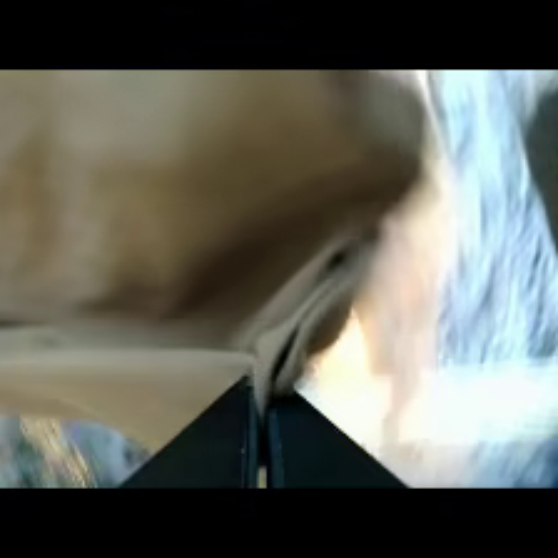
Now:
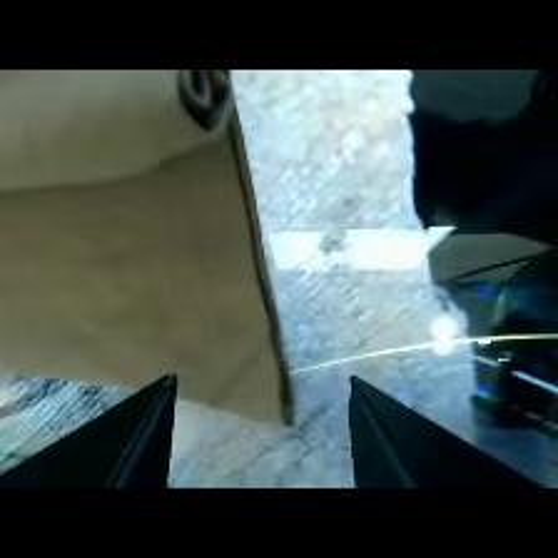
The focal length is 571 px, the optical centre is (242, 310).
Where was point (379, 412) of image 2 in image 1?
on the gripper
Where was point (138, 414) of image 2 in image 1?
on the gripper
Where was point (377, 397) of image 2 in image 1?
on the gripper
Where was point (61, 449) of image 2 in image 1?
on the gripper
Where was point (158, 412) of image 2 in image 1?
on the gripper
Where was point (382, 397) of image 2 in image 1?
on the gripper
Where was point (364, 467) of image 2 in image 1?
on the gripper
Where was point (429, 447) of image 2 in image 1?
on the gripper
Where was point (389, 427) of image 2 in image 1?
on the gripper
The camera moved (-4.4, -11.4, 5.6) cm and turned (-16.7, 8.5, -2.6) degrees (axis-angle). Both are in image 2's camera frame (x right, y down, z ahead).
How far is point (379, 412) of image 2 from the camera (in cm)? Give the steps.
Same point in image 1: it moves with the camera, so can't triangulate
Depth by eye: about 13.9 cm
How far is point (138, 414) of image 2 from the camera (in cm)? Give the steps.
Same point in image 1: it moves with the camera, so can't triangulate
Depth by eye: about 13.5 cm
